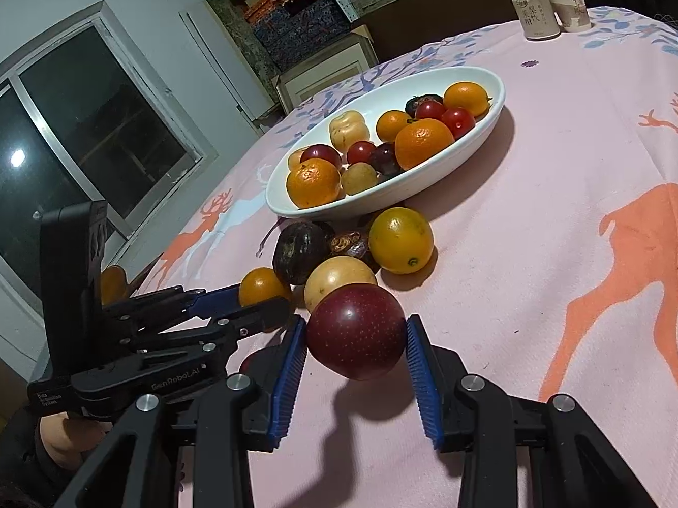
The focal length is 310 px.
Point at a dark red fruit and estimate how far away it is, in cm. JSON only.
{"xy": [356, 330], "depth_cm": 10.6}
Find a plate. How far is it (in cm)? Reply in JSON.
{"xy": [393, 96], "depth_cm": 36.8}
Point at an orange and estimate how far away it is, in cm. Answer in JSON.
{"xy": [421, 140], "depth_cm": 20.2}
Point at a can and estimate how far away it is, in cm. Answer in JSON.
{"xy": [536, 16], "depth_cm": 32.8}
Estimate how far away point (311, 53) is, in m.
1.511
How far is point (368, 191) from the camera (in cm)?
19.5
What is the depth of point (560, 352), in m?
0.098
